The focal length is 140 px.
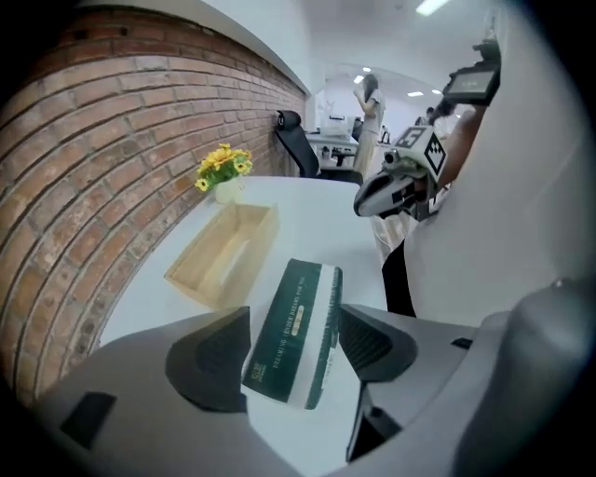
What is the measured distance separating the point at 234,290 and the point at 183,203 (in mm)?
416

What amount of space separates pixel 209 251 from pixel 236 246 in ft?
0.215

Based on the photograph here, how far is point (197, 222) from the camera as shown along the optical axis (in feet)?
1.277

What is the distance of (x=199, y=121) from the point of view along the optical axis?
36.5cm

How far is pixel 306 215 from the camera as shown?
39.7 centimetres

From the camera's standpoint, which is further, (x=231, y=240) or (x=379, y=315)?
(x=231, y=240)

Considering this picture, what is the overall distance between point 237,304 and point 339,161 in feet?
5.126

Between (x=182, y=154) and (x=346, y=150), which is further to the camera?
(x=346, y=150)

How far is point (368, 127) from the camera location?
114.2 cm

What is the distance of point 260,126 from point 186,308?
106.8 centimetres

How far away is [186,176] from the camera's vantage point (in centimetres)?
38.9

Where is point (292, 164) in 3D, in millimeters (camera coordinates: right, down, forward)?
(-47, -992, 1730)

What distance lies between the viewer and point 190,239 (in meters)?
0.338

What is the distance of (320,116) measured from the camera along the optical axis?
1273 mm

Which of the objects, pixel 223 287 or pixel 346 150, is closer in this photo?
pixel 223 287

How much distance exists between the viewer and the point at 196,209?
0.441 m

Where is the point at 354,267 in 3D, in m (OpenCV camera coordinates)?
(0.120, 0.059, 0.277)

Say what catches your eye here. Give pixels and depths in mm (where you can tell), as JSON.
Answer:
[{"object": "dark green tissue pack", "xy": [291, 320]}, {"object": "wooden holder", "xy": [224, 254], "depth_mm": 302}]
